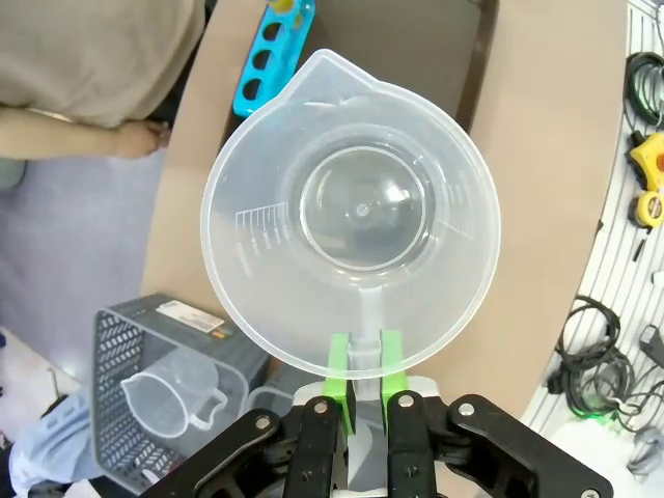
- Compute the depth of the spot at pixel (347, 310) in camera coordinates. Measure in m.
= 0.159
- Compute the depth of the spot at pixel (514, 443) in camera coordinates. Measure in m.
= 0.079
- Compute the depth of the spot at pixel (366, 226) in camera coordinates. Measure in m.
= 0.188
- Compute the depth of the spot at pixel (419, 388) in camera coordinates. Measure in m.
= 0.110
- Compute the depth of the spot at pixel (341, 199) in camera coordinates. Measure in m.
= 0.183
